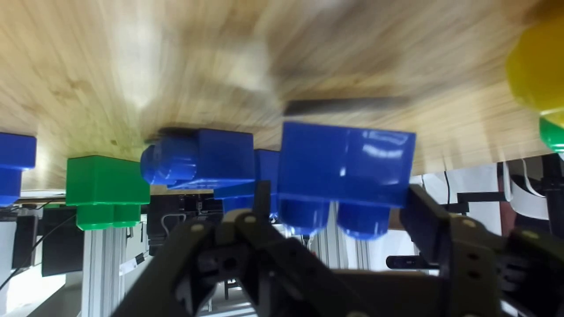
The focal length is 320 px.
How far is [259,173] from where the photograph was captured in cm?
26.2

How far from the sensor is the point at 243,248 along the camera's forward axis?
0.367 feet

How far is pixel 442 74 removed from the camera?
128 mm

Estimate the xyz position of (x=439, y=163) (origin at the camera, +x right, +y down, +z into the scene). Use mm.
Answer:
(211, 4, 434)

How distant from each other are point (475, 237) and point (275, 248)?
0.234 feet

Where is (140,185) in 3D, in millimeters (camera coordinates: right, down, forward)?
(-125, 22, 287)

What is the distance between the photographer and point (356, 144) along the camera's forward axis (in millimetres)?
150

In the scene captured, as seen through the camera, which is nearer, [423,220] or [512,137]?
[423,220]

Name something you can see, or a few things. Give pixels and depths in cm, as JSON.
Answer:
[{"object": "small blue block", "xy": [346, 163], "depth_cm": 15.0}]

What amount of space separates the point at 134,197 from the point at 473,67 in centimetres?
26.3

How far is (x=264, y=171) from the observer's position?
0.871 ft

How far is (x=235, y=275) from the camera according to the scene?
4.62 inches

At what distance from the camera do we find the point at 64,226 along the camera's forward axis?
7.411ft

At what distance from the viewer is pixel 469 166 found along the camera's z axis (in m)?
0.502

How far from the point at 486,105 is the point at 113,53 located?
0.591ft

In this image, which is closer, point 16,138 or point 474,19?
point 474,19

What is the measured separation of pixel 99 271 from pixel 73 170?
0.632m

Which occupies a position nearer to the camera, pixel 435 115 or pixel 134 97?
pixel 134 97
